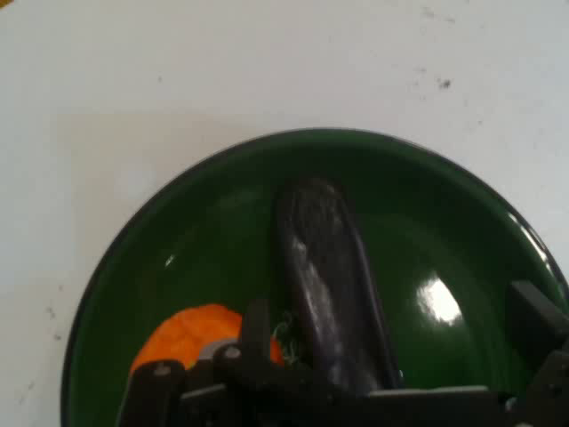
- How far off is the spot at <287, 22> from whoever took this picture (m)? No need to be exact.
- About 0.32 metres from the camera.
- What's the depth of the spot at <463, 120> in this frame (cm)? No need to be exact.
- Somewhere near 29 centimetres.
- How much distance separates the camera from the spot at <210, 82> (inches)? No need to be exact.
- About 12 inches from the camera.
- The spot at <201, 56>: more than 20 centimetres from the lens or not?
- yes
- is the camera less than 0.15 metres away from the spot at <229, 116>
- no
